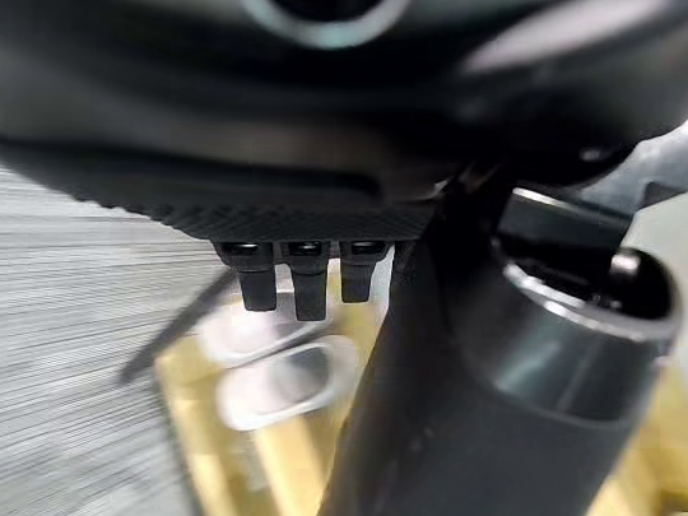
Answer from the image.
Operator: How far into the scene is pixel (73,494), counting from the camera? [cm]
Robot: 58.6 centimeters
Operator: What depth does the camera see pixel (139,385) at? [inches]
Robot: 27.3 inches
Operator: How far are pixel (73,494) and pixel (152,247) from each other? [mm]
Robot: 437 millimeters
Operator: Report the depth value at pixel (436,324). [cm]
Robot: 6.3 centimeters
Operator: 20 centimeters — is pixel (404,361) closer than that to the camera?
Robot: yes
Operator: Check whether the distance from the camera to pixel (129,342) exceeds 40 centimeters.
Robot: yes
